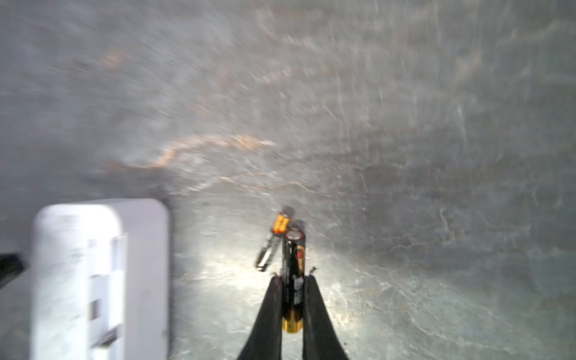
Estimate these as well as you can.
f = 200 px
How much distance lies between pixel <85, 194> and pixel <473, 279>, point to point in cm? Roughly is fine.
34 centimeters.
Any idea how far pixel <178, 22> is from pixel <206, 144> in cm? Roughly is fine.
11 centimeters.
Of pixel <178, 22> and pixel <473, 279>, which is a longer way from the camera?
Pixel <178, 22>.
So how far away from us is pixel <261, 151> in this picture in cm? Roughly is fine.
17 centimeters.
